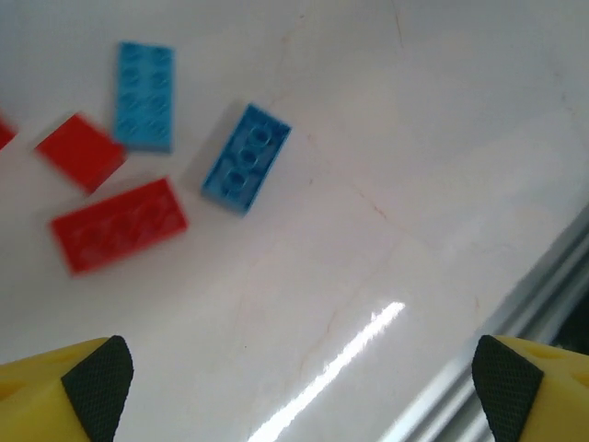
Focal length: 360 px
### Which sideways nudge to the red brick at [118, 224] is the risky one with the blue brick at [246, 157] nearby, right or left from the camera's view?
right

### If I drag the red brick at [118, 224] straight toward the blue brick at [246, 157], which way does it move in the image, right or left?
right

